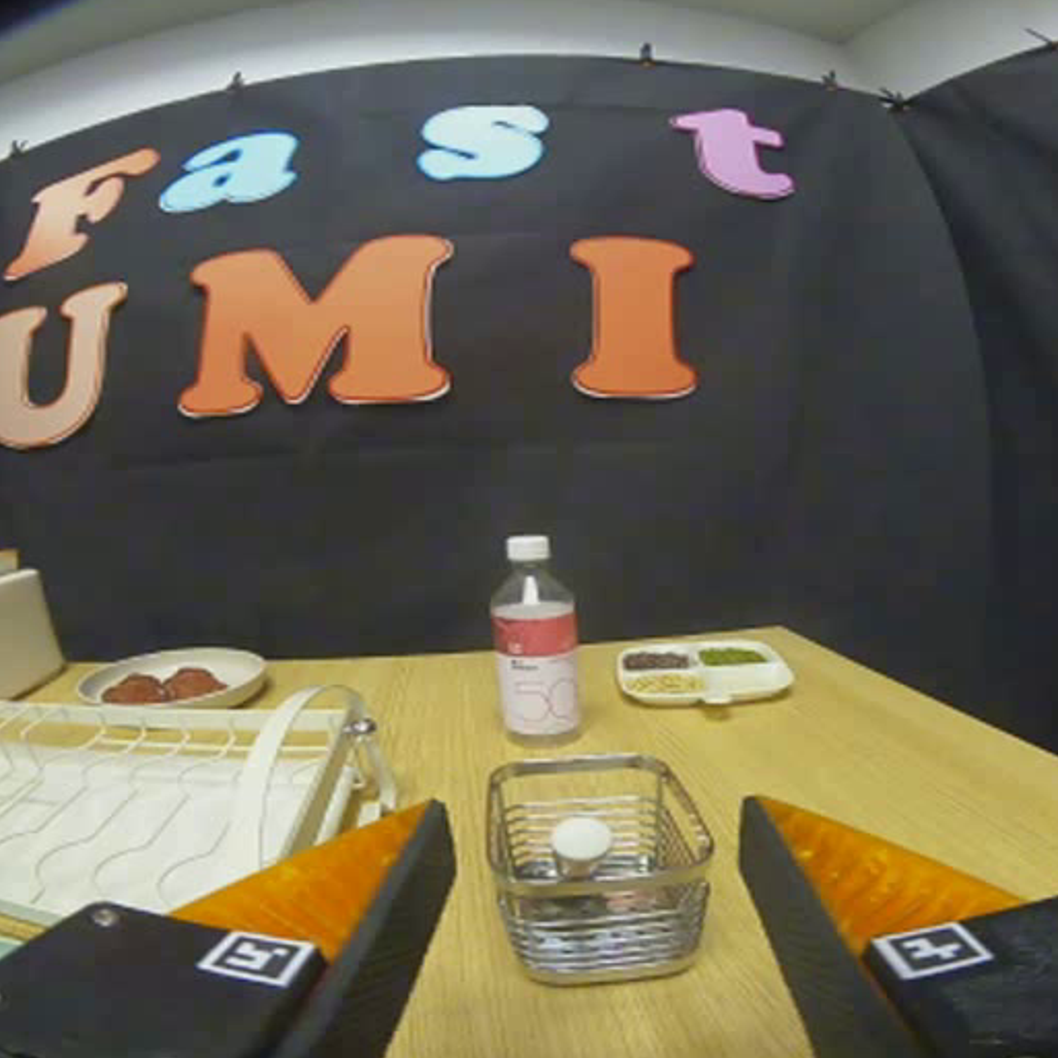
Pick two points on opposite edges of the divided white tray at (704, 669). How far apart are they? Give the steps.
True span: about 16.5 cm
Opposite edges: (615, 672), (792, 672)
Span in the image = 792 - 615 = 177 px
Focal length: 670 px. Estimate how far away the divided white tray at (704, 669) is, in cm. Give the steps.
Distance = focal length * true span / span in the image = 670 * 16.5 / 177 = 62.5 cm
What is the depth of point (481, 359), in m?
0.75
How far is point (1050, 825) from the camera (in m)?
0.29
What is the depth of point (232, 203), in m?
0.69
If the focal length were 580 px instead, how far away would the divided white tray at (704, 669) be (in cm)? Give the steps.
Distance = focal length * true span / span in the image = 580 * 16.5 / 177 = 54.1 cm
